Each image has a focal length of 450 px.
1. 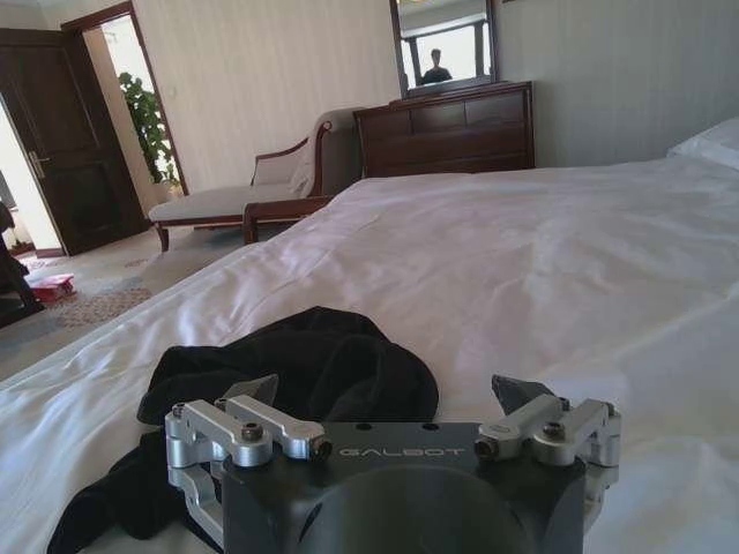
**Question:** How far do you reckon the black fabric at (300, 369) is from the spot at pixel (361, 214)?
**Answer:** 78 cm

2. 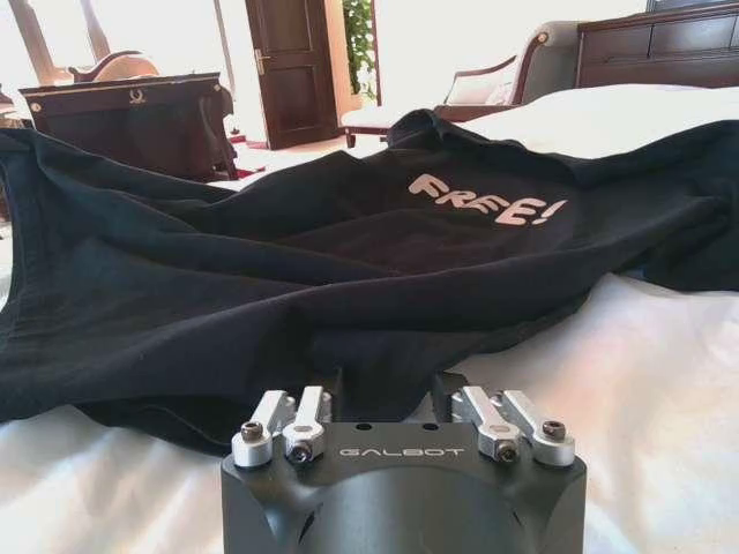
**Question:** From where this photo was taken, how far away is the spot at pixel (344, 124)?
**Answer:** 391 cm

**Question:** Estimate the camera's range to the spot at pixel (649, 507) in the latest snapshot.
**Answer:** 17 cm

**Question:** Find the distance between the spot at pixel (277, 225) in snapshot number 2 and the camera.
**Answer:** 41 cm

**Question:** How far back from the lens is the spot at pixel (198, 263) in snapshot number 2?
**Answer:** 32 cm

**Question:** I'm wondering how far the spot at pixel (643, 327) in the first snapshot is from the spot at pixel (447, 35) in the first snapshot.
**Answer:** 311 cm

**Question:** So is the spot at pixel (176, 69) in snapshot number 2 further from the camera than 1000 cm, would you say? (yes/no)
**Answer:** No

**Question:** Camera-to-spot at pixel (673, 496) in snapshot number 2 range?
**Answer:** 17 cm

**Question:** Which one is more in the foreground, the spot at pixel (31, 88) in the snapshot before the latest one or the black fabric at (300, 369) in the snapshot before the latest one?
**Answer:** The black fabric at (300, 369) in the snapshot before the latest one

